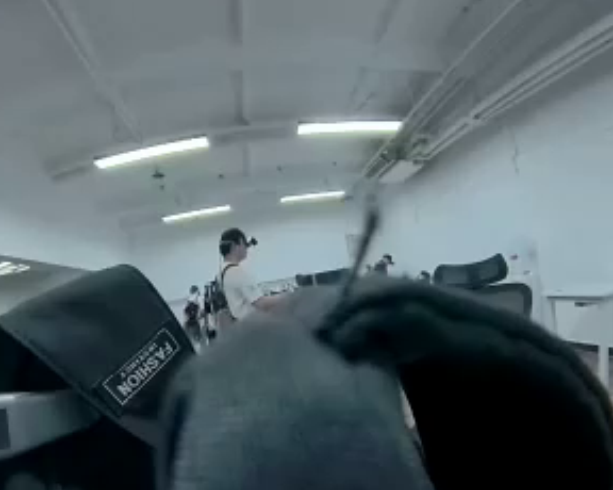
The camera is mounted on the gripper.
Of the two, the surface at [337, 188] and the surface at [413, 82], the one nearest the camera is the surface at [413, 82].
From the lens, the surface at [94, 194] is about 5.37m away.
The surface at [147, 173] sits 5.31m from the camera.
